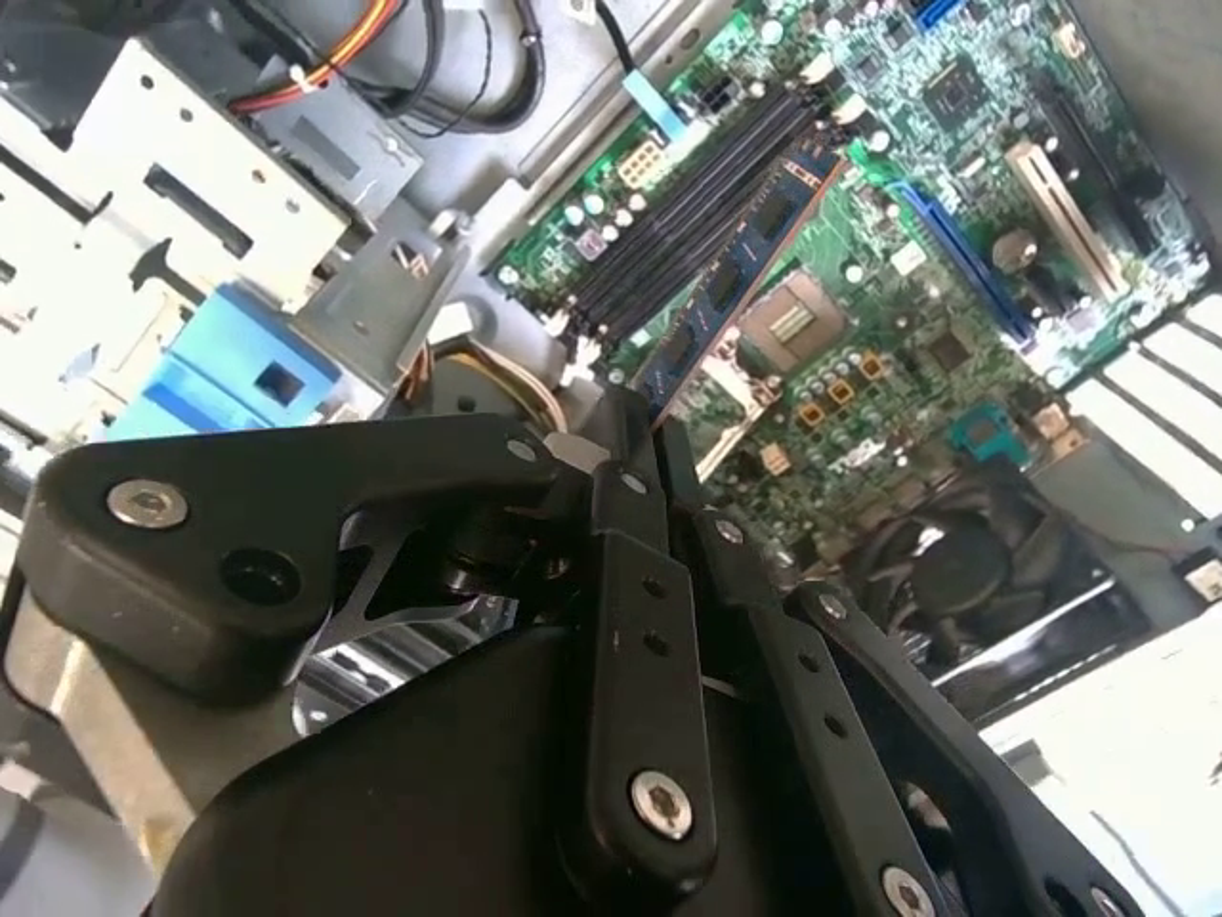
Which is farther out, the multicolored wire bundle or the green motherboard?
Comparing how far the multicolored wire bundle and the green motherboard are from the camera, the farther is the green motherboard.
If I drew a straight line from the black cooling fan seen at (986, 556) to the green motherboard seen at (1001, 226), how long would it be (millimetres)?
The actual distance between the black cooling fan seen at (986, 556) and the green motherboard seen at (1001, 226) is close to 151 mm.
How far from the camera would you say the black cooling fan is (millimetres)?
Relative to the camera, the black cooling fan sits at a depth of 316 mm.
